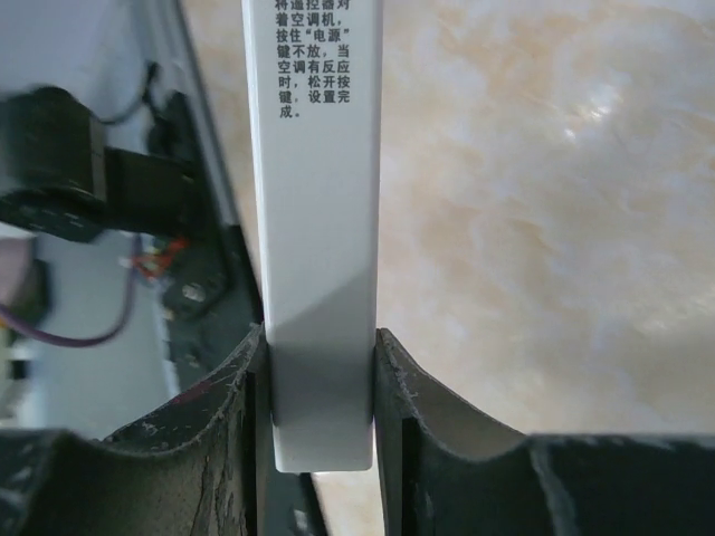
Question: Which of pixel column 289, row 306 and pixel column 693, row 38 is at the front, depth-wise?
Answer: pixel column 289, row 306

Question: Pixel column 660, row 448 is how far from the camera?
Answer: 3.5 centimeters

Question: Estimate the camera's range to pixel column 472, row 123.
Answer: 23.3 centimeters

